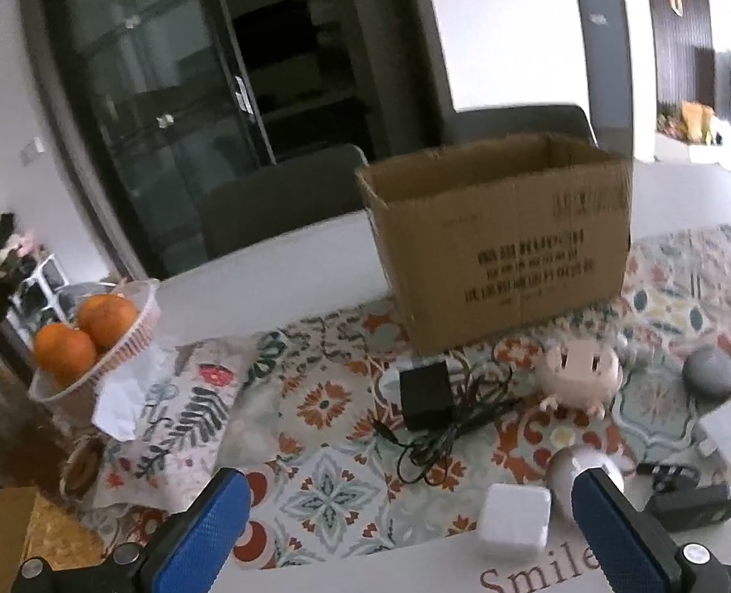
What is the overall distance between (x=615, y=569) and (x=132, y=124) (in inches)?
74.14

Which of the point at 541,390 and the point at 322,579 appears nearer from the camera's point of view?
the point at 322,579

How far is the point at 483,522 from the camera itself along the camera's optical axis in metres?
0.201

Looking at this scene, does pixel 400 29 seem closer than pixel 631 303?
No

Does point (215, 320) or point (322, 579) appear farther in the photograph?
point (215, 320)

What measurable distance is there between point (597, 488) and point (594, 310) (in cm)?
33.1

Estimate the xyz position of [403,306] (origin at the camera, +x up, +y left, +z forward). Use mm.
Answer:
(-9, -32, 338)

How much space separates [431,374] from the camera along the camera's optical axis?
12.38 inches

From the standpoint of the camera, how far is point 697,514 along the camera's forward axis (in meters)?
0.151

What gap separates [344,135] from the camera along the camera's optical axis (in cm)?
310.9

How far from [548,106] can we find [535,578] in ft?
3.146

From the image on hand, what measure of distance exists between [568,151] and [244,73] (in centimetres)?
139.1

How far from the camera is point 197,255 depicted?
1760 millimetres

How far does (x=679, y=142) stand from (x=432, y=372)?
9.038ft

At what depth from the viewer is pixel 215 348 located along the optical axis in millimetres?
386

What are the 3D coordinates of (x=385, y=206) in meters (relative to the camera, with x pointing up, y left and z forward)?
(0.066, -0.013, 0.283)

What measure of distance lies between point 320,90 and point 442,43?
1898mm

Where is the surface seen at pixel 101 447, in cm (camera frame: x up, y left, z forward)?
(-15.6, 31.4, 35.9)

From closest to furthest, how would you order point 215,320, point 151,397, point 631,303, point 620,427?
point 620,427 → point 151,397 → point 631,303 → point 215,320

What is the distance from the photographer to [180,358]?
1.204 feet

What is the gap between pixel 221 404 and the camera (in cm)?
34.9

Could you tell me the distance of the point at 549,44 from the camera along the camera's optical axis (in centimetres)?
122.5

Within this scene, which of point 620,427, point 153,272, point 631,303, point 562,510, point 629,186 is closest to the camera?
point 562,510
